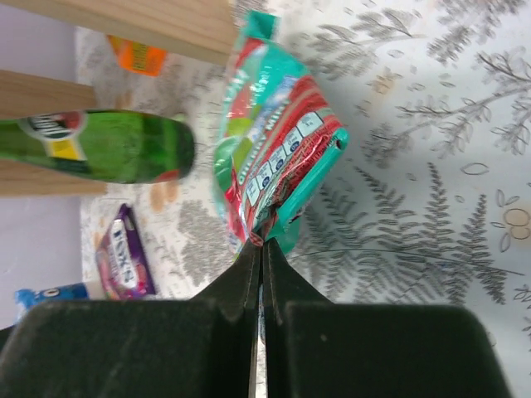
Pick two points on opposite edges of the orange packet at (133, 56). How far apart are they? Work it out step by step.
Real span ≈ 5.3 cm
Endpoints: (114, 51), (162, 64)
Span in the image = √((162 - 114)² + (64 - 51)²) = 50 px
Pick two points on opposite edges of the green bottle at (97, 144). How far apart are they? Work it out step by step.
Real span ≈ 5.8 cm
Endpoints: (97, 110), (97, 179)
Span in the image = 179 - 110 = 69 px
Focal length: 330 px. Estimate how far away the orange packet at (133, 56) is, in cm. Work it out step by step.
Distance = focal length · real span / span in the image = 330 · 5.3 / 50 = 35.0 cm
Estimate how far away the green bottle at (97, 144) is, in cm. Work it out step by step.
Distance = focal length · real span / span in the image = 330 · 5.8 / 69 = 27.7 cm
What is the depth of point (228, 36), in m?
0.261
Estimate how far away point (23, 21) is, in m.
0.618
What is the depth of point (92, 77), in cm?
57.4
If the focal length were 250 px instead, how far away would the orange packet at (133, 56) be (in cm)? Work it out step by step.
Distance = focal length · real span / span in the image = 250 · 5.3 / 50 = 26.5 cm
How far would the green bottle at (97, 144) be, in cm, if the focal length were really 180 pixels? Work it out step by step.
Distance = focal length · real span / span in the image = 180 · 5.8 / 69 = 15.1 cm
